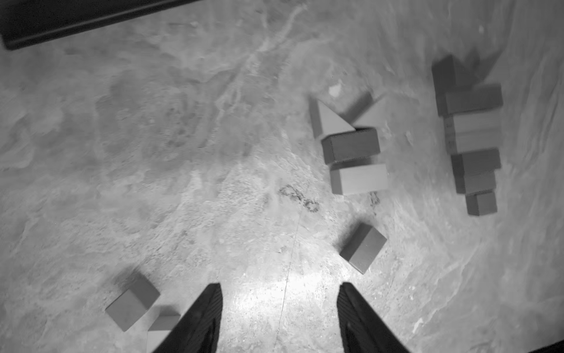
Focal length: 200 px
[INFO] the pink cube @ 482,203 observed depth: 26.6 centimetres
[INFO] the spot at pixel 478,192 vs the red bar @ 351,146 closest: The red bar @ 351,146
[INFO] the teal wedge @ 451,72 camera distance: 25.3 centimetres
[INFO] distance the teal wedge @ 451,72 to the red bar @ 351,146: 16.7 centimetres
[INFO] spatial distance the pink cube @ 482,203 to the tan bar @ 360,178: 18.6 centimetres
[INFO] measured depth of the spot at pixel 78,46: 22.2 centimetres
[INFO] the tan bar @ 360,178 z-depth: 23.0 centimetres
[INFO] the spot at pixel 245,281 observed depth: 23.9 centimetres
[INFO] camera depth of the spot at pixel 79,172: 21.9 centimetres
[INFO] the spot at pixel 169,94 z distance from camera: 23.3 centimetres
